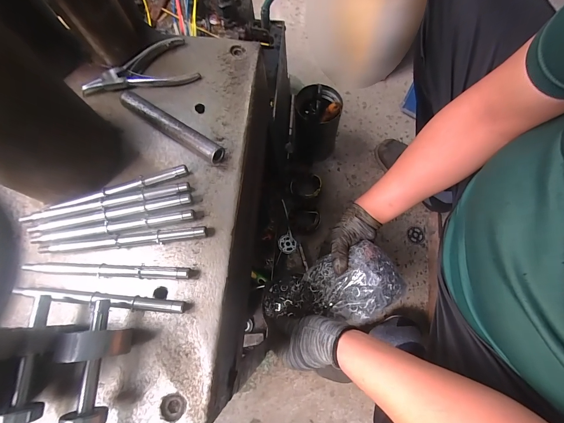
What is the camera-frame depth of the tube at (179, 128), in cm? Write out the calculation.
Edge pixels: (120, 94), (223, 159)
Physical size across the line of sight ~ 14.3 cm
Apparent size = sqrt((223 - 120)**2 + (159 - 94)**2) = 122 px
Focal length ~ 280 px
Distance from the camera = focal length * physical size / apparent size = 280 * 14.3 / 122 = 32.8 cm
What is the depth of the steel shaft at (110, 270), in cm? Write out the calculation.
Edge pixels: (21, 266), (198, 275)
Physical size across the line of sight ~ 17.9 cm
Apparent size = sqrt((198 - 21)**2 + (275 - 266)**2) = 177 px
Distance from the camera = focal length * physical size / apparent size = 280 * 17.9 / 177 = 28.3 cm
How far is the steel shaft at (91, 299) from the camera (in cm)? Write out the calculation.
Edge pixels: (12, 290), (189, 309)
Physical size across the line of sight ~ 17.4 cm
Apparent size = sqrt((189 - 12)**2 + (309 - 290)**2) = 178 px
Distance from the camera = focal length * physical size / apparent size = 280 * 17.4 / 178 = 27.4 cm
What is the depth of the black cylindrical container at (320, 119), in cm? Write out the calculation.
Edge pixels: (318, 83), (316, 162)
Physical size across the line of sight ~ 21.4 cm
Apparent size = sqrt((318 - 316)**2 + (162 - 83)**2) = 79 px
Distance from the camera = focal length * physical size / apparent size = 280 * 21.4 / 79 = 75.8 cm
